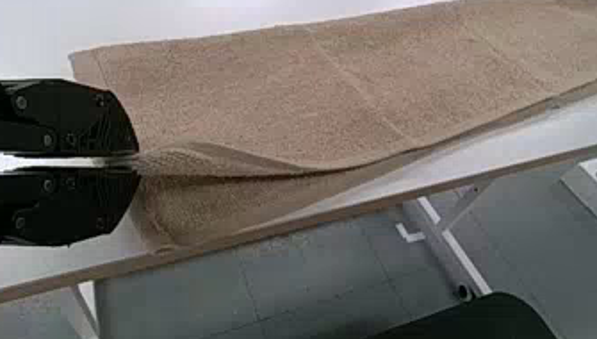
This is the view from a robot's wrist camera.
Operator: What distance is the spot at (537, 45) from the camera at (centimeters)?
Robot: 44.6 cm
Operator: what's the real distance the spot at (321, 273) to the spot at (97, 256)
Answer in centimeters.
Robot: 94.0 cm
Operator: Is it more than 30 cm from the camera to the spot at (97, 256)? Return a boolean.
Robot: false
